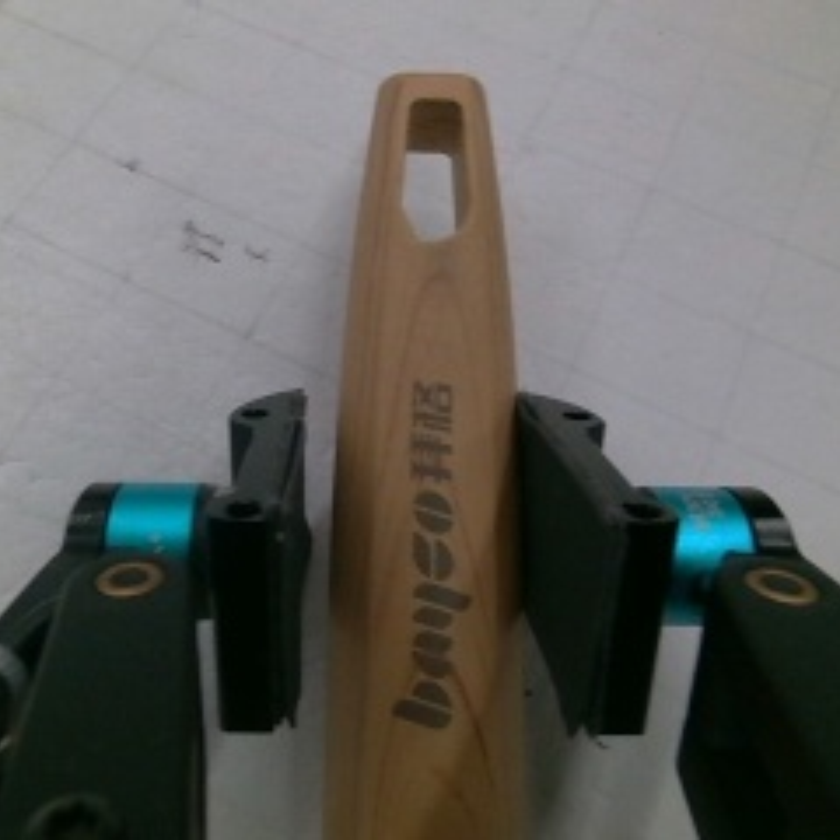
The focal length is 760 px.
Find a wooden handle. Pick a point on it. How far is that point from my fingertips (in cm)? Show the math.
Where the fingertips would meet: at (401, 469), depth ≈ 11.4 cm
Wooden handle: at (425, 642), depth ≈ 7.5 cm
Ahead = object depth − fingertip depth = 7.5 − 11.4 = -3.9 cm
Right of the fingertips ≈ -0.1 cm
Down from the fingertips ≈ 1.5 cm
Distance = √(ahead² + right² + down²) = √((-3.9)² + (-0.1)² + 1.5²) = 4.2 cm
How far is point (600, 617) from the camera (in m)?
0.068
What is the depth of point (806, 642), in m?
0.060
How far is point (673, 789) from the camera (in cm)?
10.0
